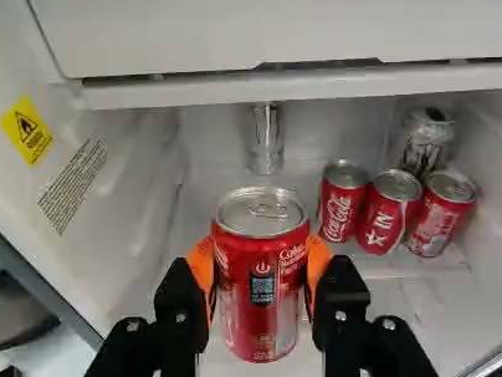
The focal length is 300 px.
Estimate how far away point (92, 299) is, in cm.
23.4
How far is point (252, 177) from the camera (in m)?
0.541
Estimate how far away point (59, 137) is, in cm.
19.5
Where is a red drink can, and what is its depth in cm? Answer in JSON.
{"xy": [449, 199], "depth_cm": 32.2}
